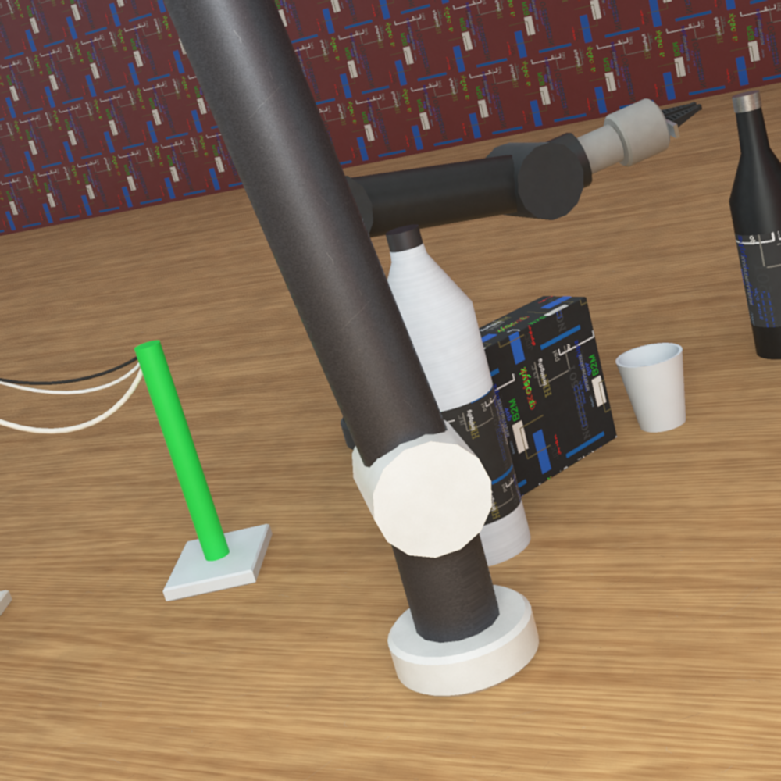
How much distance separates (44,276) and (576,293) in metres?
2.155

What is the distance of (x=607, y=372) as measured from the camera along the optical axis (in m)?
1.548

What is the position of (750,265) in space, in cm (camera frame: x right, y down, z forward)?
(40.9, -14.2, 141.3)

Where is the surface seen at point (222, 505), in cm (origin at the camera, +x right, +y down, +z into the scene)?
(-19.6, 13.5, 146.0)

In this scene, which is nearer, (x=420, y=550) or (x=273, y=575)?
(x=420, y=550)

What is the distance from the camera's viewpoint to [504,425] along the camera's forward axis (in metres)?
1.237

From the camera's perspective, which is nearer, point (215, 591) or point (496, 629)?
point (496, 629)

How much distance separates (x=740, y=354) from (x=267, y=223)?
2.647 feet

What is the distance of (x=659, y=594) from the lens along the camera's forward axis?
100.5 centimetres

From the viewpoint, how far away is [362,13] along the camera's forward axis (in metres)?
3.967

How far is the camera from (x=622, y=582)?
1.040 metres

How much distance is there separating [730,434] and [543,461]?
19.3 centimetres

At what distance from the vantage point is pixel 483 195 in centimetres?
152.9

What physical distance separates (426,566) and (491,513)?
0.655ft

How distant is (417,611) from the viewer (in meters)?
0.955

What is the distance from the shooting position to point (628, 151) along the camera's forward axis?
1.595 metres

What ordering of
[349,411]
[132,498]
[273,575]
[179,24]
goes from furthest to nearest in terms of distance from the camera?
[132,498] → [273,575] → [349,411] → [179,24]

